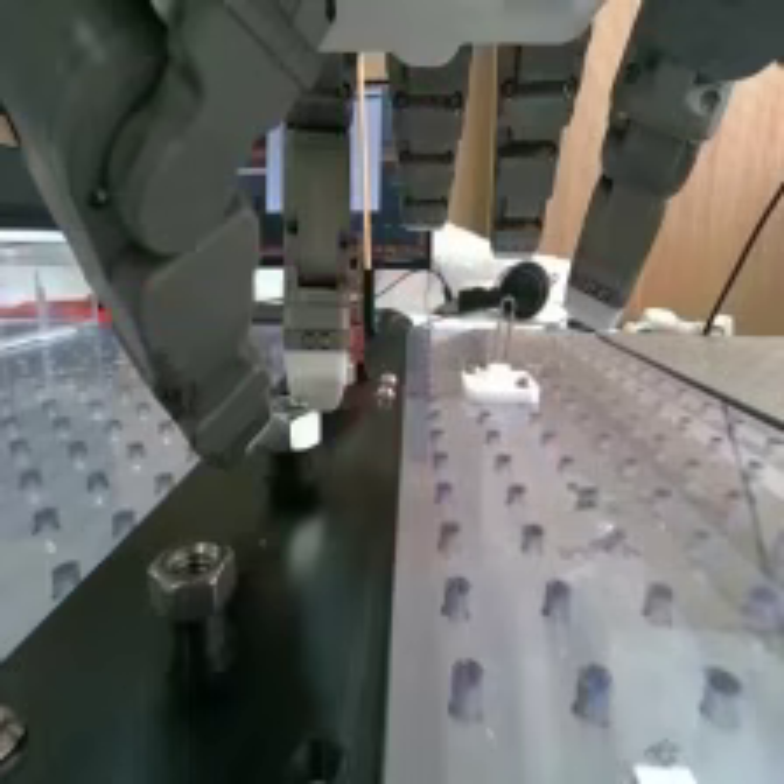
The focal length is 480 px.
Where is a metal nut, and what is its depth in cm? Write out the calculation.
Location: (190, 582)
Endpoints: (152, 582), (236, 582)
Size in pixels = 236 - 152 = 84 px
Actual size ≈ 1.3 cm
Depth = focal length · actual size / size in pixels = 480 · 1.3 / 84 = 7.4 cm
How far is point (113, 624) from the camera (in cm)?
9.3
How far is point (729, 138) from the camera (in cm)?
258.1
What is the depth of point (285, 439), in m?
0.140
